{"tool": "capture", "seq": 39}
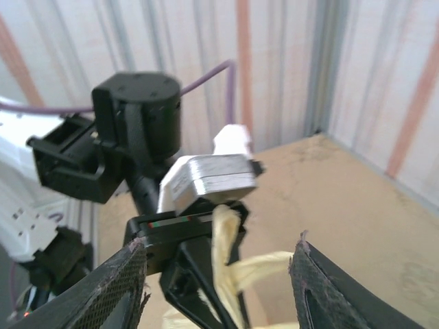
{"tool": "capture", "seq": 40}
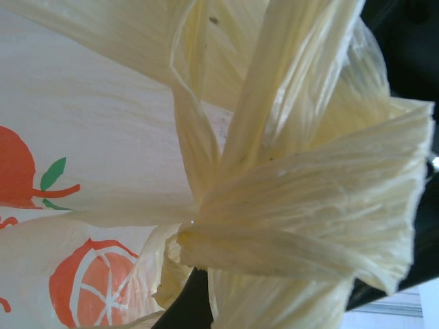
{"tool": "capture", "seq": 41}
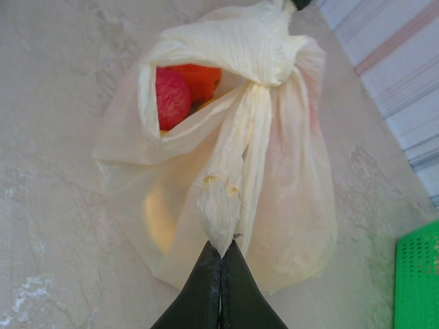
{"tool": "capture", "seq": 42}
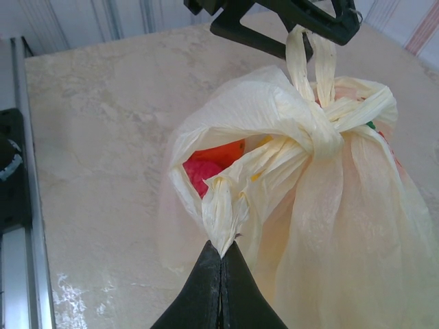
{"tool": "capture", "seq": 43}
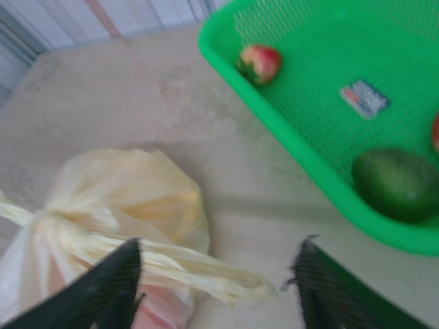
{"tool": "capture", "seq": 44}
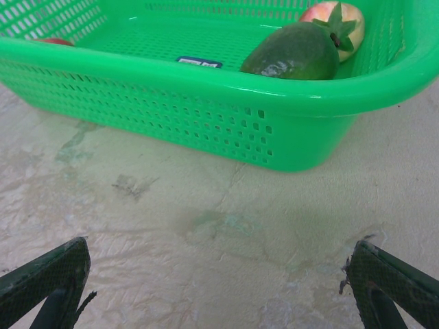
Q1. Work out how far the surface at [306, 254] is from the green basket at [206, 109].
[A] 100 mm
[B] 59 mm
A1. A

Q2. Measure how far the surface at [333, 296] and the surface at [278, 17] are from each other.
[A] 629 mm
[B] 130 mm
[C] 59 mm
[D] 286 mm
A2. D

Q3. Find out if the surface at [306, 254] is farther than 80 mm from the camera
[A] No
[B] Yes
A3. B

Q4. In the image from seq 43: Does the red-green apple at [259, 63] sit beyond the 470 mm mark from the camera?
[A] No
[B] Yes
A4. A

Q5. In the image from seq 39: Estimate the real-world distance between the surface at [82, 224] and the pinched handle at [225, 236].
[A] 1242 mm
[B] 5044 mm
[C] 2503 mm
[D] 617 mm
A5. D

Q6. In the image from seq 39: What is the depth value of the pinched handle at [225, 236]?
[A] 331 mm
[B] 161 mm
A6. B

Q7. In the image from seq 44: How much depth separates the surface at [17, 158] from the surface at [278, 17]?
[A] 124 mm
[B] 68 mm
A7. B

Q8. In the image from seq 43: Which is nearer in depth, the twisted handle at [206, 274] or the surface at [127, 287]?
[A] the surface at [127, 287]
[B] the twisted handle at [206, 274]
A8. A

